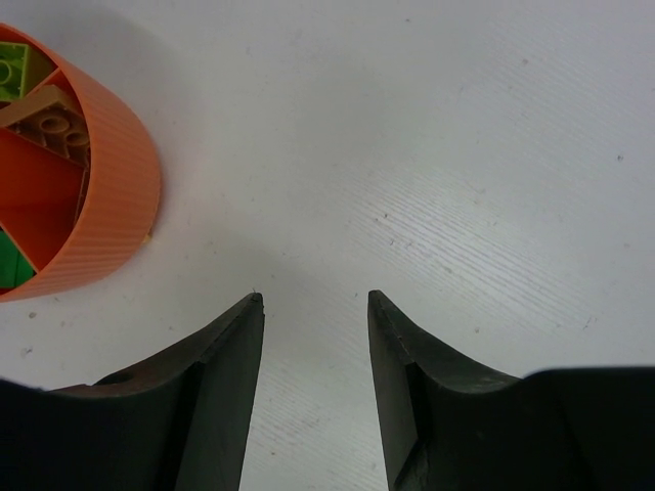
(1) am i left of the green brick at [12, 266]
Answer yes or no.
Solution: No
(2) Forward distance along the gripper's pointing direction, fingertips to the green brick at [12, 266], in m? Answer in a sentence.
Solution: Along the tool axis, the green brick at [12, 266] sits beyond the tool tip by 0.056m.
